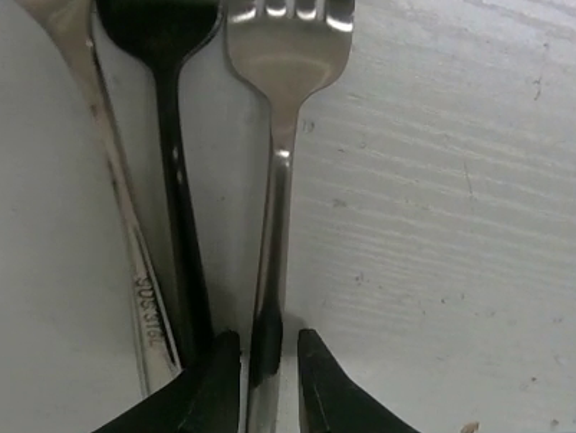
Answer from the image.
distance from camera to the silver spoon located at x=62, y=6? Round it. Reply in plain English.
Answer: The camera is 0.12 m from the silver spoon located at x=62, y=6.
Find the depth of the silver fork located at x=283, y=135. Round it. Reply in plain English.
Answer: Approximately 0.13 m.
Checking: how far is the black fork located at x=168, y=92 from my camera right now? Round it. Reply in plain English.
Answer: Approximately 0.12 m.
